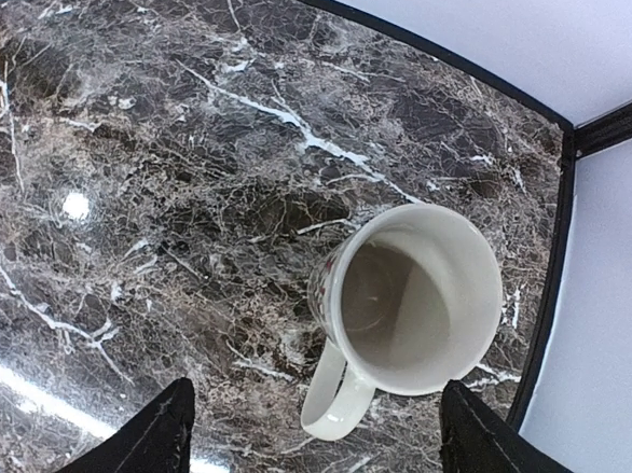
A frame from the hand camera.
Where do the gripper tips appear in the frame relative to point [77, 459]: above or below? above
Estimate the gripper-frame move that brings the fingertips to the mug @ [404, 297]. 6.9cm to the right; 9.4cm down; 16.5cm forward
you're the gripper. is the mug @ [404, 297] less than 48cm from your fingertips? yes
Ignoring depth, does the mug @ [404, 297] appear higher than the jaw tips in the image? yes
